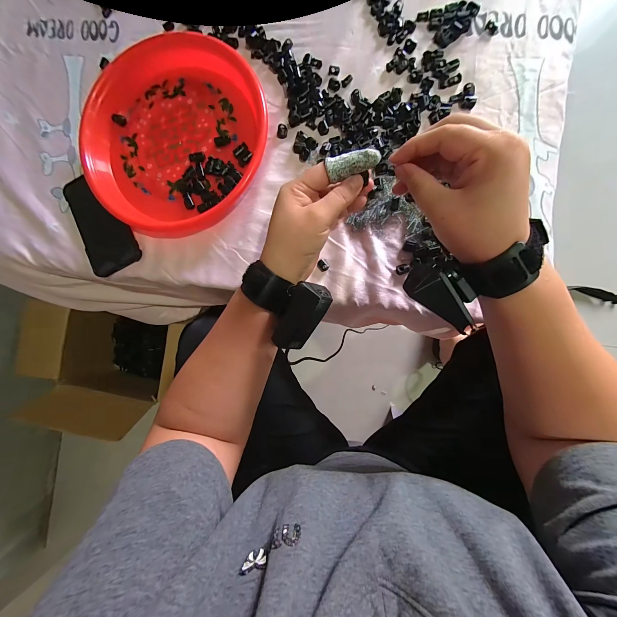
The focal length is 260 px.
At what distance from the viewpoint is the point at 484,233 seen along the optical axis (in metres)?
0.188

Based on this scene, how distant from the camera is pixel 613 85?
0.915 meters

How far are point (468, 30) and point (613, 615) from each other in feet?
1.768

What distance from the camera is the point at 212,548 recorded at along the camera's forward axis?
0.588 feet

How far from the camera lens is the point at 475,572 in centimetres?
17.5

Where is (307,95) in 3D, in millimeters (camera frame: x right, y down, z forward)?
(-2, -276, 337)

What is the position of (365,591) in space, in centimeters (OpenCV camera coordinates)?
(3.8, 18.9, 17.4)

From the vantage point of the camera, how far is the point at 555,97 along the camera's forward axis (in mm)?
306

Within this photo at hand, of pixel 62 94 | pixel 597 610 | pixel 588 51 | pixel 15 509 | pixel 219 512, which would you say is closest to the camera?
pixel 597 610

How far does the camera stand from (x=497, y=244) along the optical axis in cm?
18.8

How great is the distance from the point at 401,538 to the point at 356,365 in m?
0.616

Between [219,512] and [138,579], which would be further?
[219,512]

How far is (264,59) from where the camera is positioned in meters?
0.350

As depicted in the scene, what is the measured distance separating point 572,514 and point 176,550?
0.279 metres

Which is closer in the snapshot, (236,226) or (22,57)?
(236,226)

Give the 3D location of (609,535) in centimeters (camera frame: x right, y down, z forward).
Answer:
(19.7, 14.8, 17.0)

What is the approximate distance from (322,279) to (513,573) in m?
0.292

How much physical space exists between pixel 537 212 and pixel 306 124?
302mm

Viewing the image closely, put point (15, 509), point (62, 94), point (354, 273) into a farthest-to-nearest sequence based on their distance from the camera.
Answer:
point (15, 509), point (62, 94), point (354, 273)

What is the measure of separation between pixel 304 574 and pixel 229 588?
0.166ft

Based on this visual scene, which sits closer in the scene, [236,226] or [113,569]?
[113,569]

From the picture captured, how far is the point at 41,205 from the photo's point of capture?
1.253 ft

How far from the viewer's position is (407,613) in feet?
0.537
